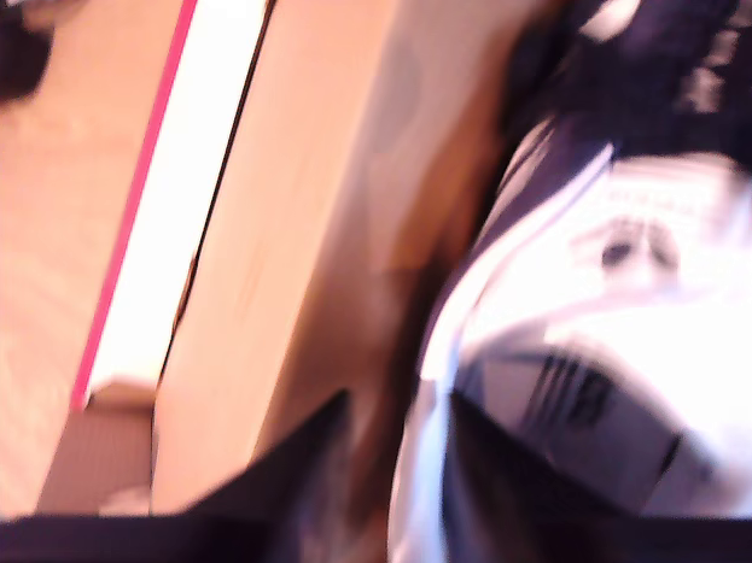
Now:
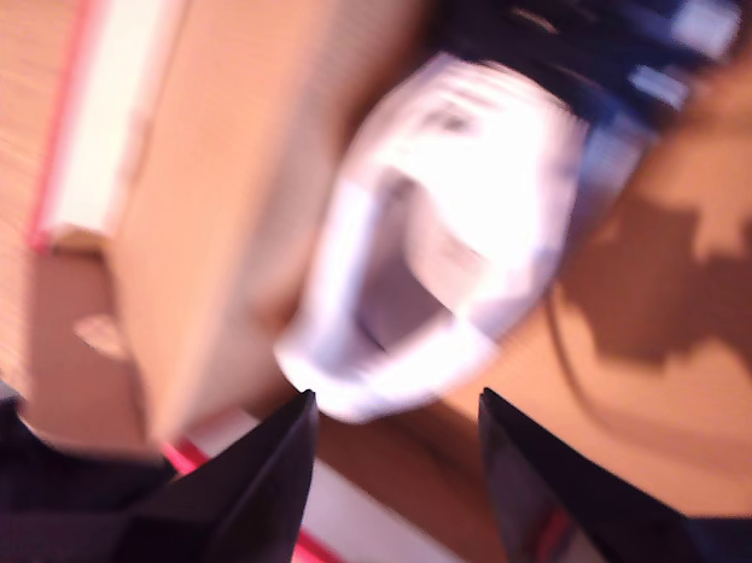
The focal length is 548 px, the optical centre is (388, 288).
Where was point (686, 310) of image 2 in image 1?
out of view
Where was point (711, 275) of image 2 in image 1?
out of view
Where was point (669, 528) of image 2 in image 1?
on the gripper
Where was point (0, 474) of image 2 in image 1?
out of view
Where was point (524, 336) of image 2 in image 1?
hidden
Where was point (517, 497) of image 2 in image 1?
on the gripper
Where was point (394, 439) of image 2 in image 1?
out of view
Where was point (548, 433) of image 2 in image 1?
on the gripper
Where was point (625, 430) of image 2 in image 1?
out of view
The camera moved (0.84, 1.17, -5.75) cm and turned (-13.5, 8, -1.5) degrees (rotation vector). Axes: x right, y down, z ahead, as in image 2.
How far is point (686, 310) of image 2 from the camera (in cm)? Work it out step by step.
In image 1: out of view, so can't triangulate
Depth ≈ 21.0 cm
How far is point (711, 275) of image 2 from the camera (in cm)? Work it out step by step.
In image 1: out of view, so can't triangulate
Depth ≈ 20.3 cm
